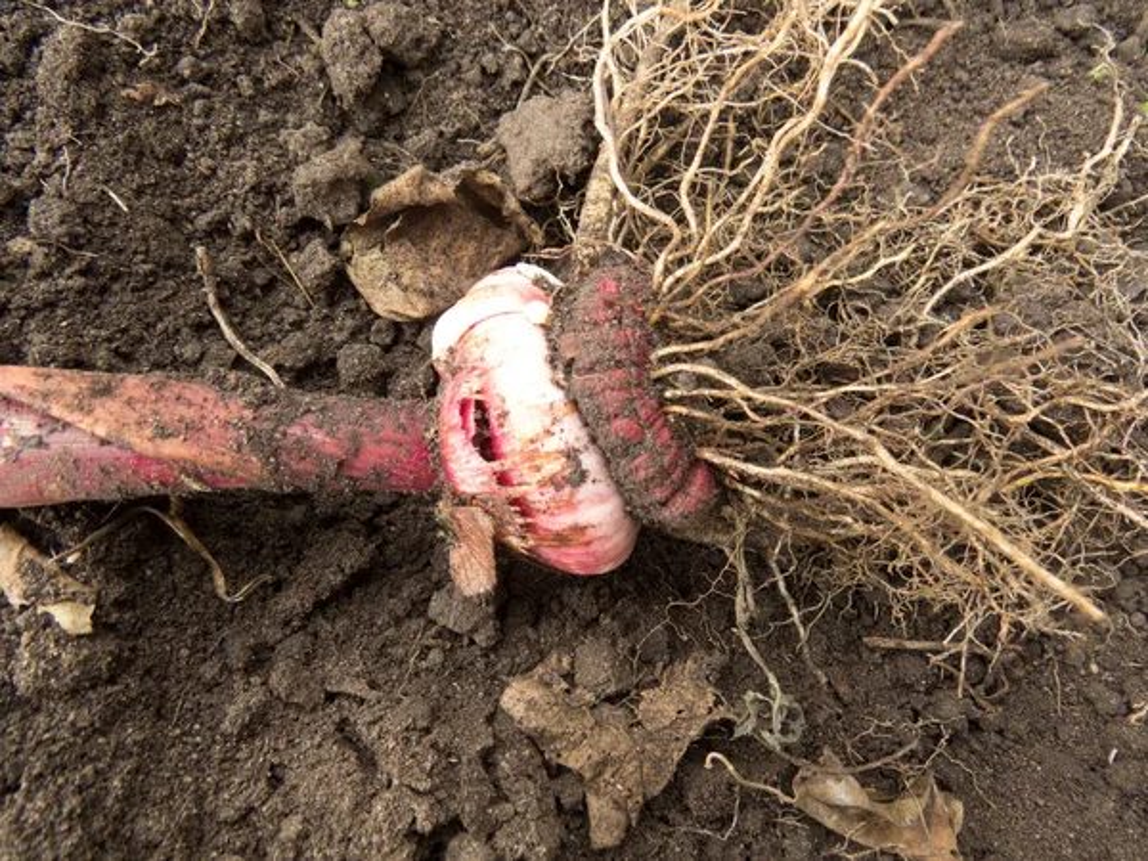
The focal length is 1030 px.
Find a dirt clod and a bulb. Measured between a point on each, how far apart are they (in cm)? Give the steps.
Dirt clod: pixel (546, 142), depth ≈ 20.0 cm
Bulb: pixel (521, 437), depth ≈ 16.6 cm
Offset in the image plane ≈ 5.7 cm
Depth offset = 20.0 − 16.6 = 3.4 cm
Distance = √(offset in the image plane² + depth offset²) = √(5.7² + 3.4²) = 6.6 cm
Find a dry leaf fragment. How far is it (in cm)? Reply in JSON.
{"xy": [615, 737], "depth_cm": 17.9}
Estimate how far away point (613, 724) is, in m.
0.18
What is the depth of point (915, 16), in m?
0.21
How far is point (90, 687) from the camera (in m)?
0.18
